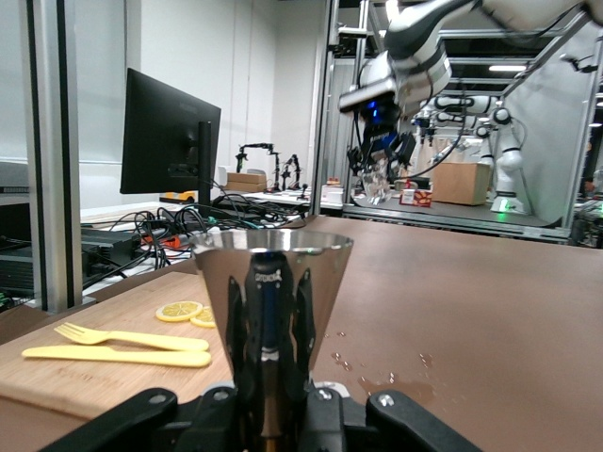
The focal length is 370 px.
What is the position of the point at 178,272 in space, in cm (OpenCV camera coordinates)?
(-21.9, 7.4, 63.2)

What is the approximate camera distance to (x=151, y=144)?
1.011 m

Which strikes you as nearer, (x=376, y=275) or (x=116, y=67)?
(x=376, y=275)

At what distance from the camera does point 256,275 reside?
0.307 ft

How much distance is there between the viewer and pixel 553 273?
900 millimetres

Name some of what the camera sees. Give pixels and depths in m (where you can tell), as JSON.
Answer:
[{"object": "jigger", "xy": [274, 282], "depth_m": 0.094}, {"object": "cup", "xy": [377, 186]}]

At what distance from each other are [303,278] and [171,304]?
1.431 feet

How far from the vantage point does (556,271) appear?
925 millimetres

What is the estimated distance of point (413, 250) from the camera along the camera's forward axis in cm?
105.9

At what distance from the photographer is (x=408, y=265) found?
87.5 cm

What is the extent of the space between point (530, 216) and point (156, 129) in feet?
7.851

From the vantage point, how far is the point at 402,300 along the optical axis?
0.629 meters

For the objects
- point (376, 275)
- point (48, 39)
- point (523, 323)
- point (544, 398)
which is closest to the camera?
point (544, 398)

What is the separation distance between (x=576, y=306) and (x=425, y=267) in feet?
0.976

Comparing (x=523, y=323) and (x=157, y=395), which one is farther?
(x=523, y=323)

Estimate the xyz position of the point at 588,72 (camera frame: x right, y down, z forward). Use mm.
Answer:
(1426, -795, 1822)

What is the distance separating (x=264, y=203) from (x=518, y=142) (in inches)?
78.69

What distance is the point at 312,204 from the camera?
1605 millimetres
